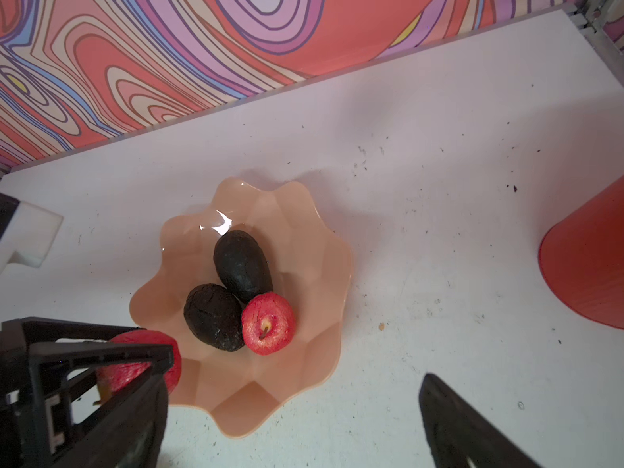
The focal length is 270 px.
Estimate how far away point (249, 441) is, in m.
0.283
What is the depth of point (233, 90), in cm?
51.0
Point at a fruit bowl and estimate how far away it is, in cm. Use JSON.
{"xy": [239, 384], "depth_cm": 27.7}
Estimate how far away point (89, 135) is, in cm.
59.0
